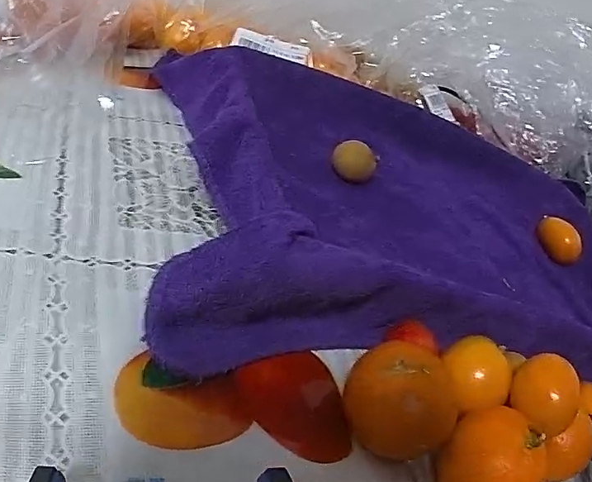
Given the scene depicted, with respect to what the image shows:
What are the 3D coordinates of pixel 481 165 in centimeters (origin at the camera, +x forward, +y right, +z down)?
(40.0, 15.5, -6.7)

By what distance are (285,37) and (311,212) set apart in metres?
0.20

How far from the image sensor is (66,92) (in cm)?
26.7

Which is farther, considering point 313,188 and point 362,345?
point 313,188

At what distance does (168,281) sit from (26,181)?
0.309 feet

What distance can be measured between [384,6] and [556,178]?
21.7 cm

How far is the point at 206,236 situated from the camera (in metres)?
0.21

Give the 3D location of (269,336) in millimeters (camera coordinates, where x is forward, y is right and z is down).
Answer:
(173, -9, 33)

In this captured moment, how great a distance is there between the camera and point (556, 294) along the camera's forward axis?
0.32 meters

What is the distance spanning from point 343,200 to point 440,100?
0.704 ft

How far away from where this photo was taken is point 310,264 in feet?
0.55

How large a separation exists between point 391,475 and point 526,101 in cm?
42.9

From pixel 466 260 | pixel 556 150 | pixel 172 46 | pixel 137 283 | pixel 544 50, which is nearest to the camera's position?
pixel 137 283

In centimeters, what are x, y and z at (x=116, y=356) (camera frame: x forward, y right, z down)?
(14.8, -5.6, 3.6)

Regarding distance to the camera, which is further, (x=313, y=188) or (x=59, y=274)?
(x=313, y=188)

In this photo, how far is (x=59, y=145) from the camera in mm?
224

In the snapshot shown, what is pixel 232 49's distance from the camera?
1.013 feet

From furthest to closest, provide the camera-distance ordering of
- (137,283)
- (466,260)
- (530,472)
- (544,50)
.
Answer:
(544,50)
(466,260)
(137,283)
(530,472)

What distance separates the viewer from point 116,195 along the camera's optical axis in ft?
0.69

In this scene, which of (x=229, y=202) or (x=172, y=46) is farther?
(x=172, y=46)

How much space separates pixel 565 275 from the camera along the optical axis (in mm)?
353

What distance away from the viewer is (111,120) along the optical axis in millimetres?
260

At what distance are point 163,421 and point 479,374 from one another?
0.390 feet
